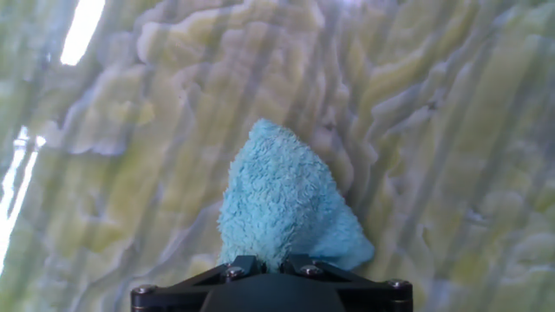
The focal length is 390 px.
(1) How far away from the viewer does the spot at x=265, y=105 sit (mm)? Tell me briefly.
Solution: The range from the camera to the spot at x=265, y=105 is 307 mm.
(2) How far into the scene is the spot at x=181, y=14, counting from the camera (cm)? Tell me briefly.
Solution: The spot at x=181, y=14 is at a depth of 30.2 cm.
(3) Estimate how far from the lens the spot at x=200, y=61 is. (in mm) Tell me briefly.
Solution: The spot at x=200, y=61 lies at roughly 305 mm from the camera.
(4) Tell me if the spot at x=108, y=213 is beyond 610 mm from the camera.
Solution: Nope.
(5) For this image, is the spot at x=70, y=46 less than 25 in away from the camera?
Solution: Yep.
